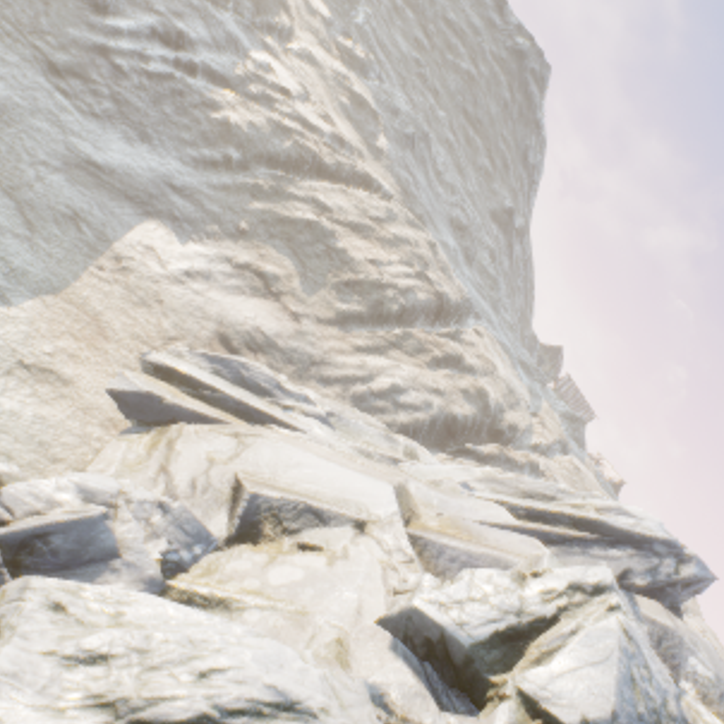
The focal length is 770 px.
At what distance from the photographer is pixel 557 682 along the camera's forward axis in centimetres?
1381

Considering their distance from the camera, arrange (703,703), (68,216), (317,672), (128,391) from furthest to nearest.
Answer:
(68,216) → (128,391) → (703,703) → (317,672)

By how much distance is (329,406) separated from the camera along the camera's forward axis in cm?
2855

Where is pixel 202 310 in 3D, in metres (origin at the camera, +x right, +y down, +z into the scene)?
(-5.41, -1.93, 27.01)

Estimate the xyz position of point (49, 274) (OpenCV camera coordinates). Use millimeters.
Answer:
(-8501, -2532, 21692)

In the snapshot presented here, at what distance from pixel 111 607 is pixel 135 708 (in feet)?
6.71

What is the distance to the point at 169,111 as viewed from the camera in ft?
104

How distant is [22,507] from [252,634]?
498 cm

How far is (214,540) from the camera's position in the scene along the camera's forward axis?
16.1 m

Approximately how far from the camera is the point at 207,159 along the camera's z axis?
107 feet

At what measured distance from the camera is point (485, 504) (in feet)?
72.9

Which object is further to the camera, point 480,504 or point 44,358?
point 480,504

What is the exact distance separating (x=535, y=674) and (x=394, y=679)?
247 centimetres

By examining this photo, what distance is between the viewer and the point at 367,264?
38737 mm

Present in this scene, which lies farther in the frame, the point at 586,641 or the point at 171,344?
the point at 171,344

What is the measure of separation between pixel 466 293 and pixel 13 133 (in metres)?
32.7

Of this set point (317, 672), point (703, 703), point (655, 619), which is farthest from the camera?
point (655, 619)

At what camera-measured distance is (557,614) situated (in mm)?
15501

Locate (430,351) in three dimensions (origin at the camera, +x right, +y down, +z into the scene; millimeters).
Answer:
(3502, -701, 37901)

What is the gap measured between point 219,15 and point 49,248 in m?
21.9

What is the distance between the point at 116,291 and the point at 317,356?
9391 millimetres

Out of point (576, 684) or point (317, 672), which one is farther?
point (576, 684)

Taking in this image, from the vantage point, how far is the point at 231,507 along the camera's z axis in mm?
17834
